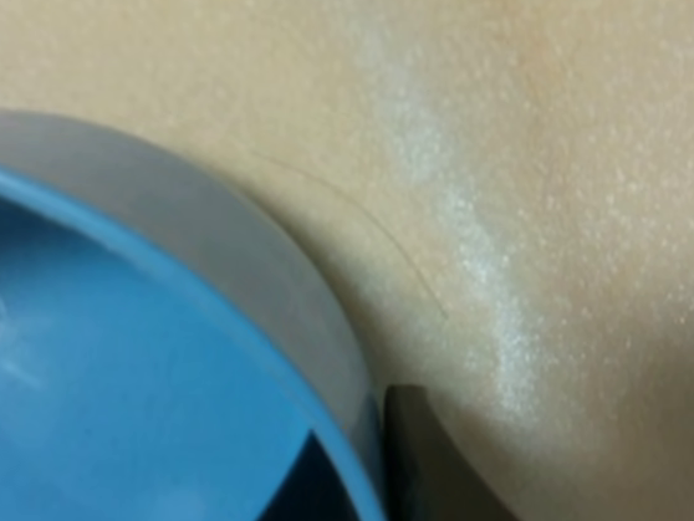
### What's the distance to the spot at [511, 18] from the camera position?
about 11.9 cm

### Let me know the depth of the bowl at pixel [137, 362].
about 13.8 cm

### Say whether the spot at [490, 372] is located less than 20 cm from the camera that shot this.
yes

### Along the viewing direction, how far away is the spot at [554, 346]?
about 13.2 cm

### Looking at this photo, what's the depth of the spot at [65, 281]?
about 13.5 cm

### How far away does the spot at [142, 364] sit from the point where this was shot?
about 13.8 cm

### How far off is the spot at [518, 299] from whoever took this picture?
about 13.0 cm

### What's the distance to the spot at [233, 470] from the camera position?
about 14.1 cm

